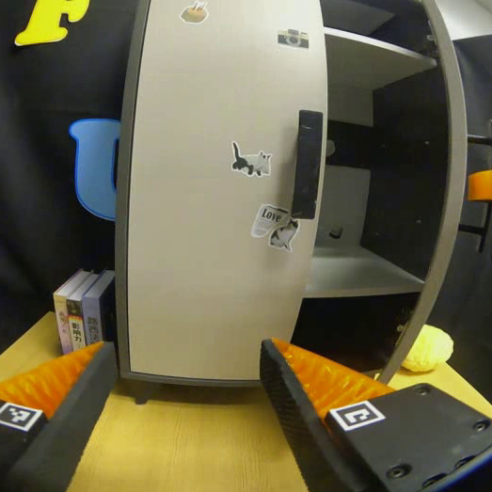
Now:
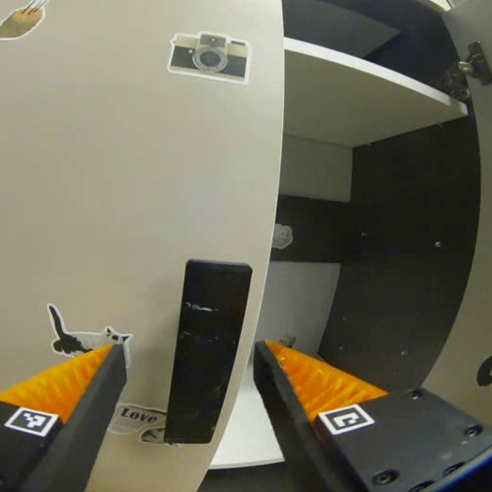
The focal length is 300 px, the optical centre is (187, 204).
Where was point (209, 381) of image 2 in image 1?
[312, 165]
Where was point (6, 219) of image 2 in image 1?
[211, 106]
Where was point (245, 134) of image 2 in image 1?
[311, 73]
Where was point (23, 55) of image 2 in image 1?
[201, 34]
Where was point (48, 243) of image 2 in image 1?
[234, 115]
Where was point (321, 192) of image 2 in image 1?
[355, 119]
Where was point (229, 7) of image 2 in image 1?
[292, 11]
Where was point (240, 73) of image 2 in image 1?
[307, 48]
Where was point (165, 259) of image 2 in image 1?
[285, 120]
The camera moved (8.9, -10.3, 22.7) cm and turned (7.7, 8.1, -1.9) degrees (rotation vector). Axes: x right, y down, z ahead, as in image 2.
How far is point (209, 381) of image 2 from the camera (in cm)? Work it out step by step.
Match in image 1: (312, 165)
Lens distortion: too large to triangulate
Estimated depth: about 12.7 cm
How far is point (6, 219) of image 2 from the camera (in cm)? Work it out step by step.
Match in image 1: (211, 106)
Lens distortion: too large to triangulate
Estimated depth: about 15.5 cm
